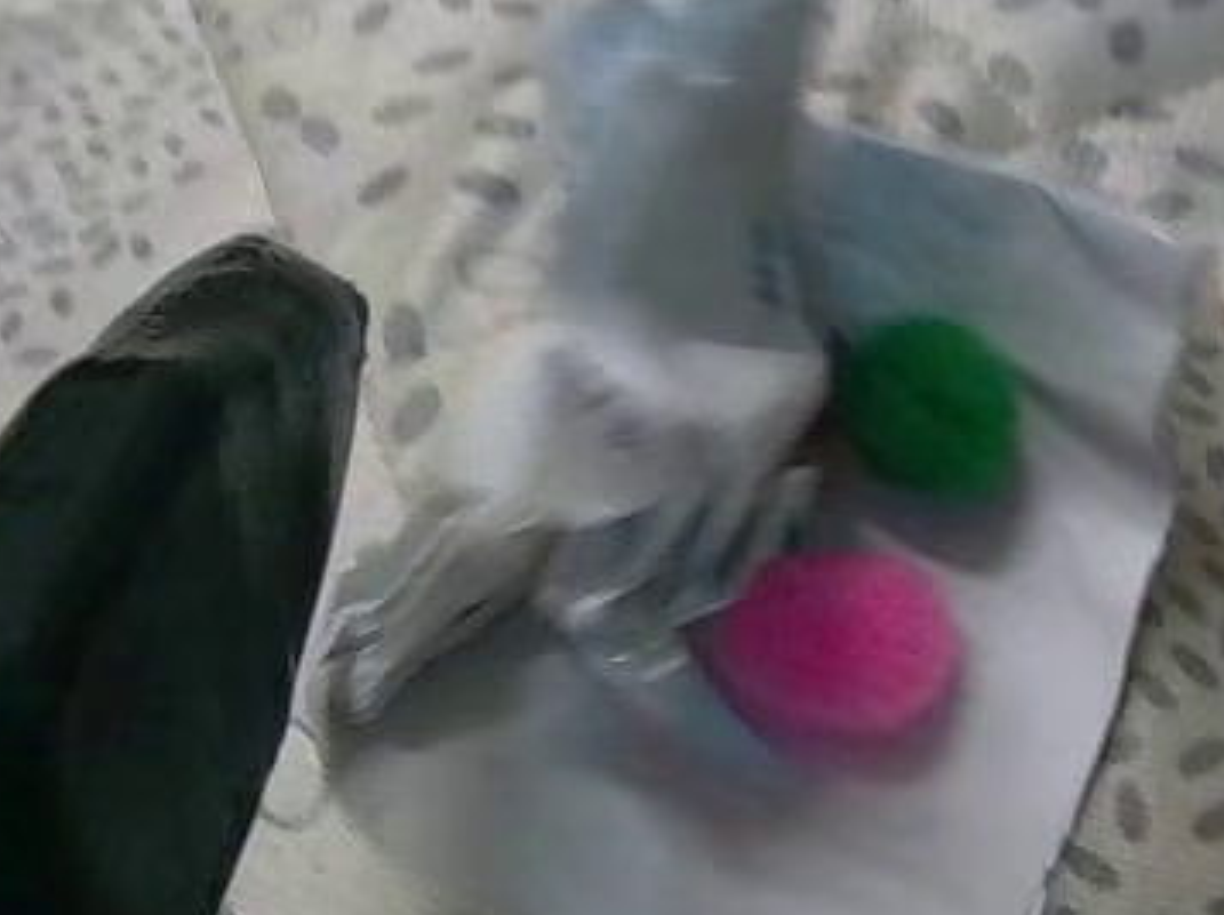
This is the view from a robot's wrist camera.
the green pom-pom at x=930, y=402 breadth ... 19 mm
the pink pom-pom at x=831, y=642 grip opening ... 21 mm
estimated depth of the green pom-pom at x=930, y=402 ... 136 mm
the pink pom-pom at x=831, y=642 z-depth ... 123 mm
depth of the crumpled wrapper at x=646, y=443 ... 126 mm
